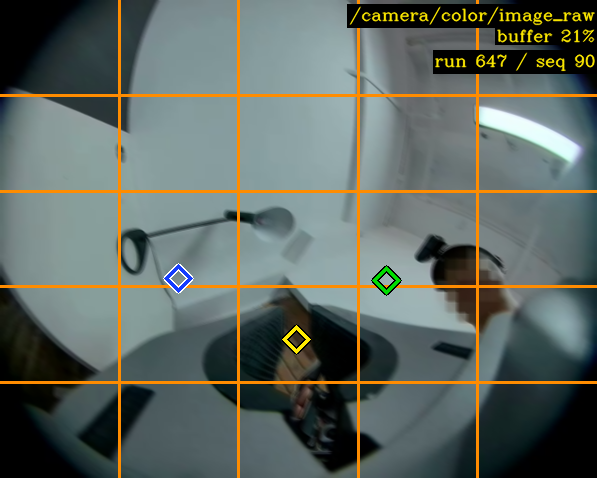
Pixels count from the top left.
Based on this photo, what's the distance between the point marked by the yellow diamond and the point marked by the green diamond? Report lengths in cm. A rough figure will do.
64 cm
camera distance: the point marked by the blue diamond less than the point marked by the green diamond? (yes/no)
Yes
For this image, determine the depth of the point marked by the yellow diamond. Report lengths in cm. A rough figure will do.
61 cm
